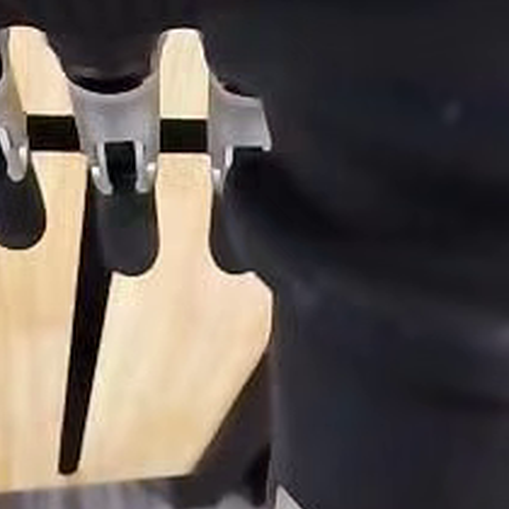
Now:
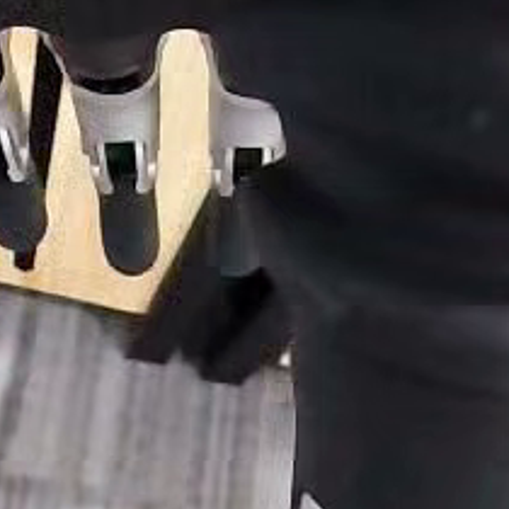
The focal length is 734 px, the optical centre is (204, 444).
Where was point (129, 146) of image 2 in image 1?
on the gripper
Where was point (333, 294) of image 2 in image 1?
on the gripper
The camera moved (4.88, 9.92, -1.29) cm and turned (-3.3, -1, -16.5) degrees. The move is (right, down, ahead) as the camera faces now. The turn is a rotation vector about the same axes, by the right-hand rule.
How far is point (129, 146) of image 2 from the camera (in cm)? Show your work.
Match in image 1: it moves with the camera, so can't triangulate
Depth by eye ≈ 15.5 cm
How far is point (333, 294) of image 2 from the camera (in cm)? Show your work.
Match in image 1: it moves with the camera, so can't triangulate
Depth by eye ≈ 6.3 cm
